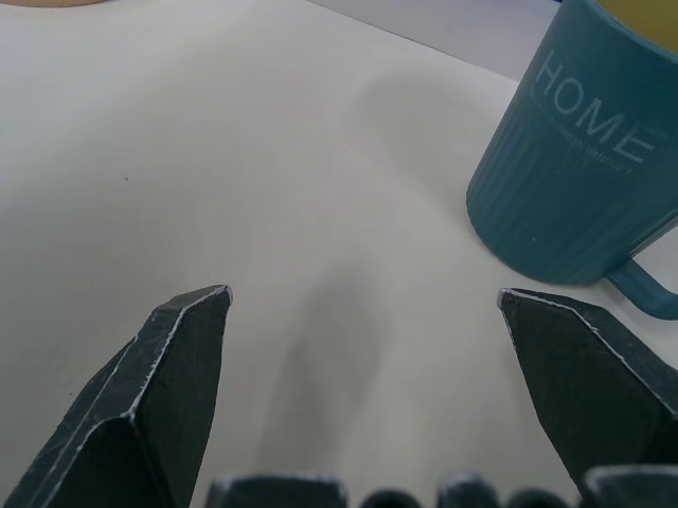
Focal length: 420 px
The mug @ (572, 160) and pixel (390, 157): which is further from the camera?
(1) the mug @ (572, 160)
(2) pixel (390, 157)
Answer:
2
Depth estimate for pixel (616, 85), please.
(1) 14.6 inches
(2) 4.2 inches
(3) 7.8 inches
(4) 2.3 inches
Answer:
2
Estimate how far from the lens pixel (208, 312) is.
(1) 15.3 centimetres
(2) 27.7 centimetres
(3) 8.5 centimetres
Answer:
3
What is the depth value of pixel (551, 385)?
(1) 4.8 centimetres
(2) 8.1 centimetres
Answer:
2
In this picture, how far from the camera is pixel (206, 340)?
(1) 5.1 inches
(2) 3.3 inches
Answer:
2
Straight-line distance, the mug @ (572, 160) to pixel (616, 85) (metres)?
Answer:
0.024 metres
